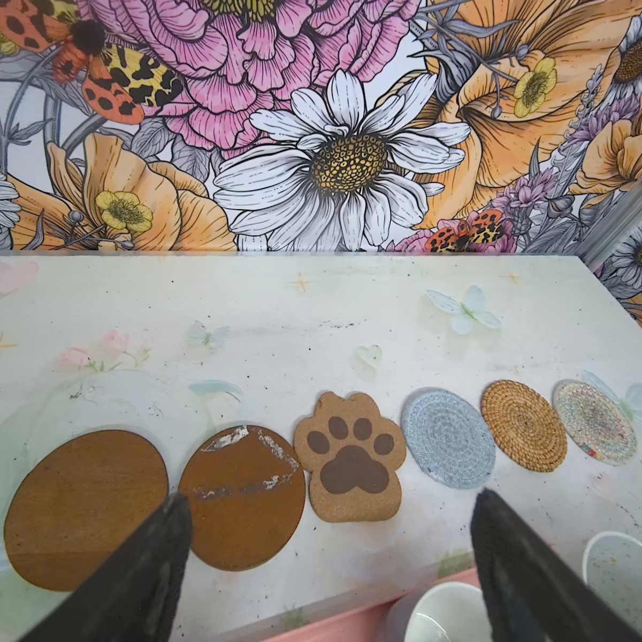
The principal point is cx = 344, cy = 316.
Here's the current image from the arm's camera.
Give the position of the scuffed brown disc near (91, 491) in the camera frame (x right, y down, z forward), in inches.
-7.8, 5.4, 11.5
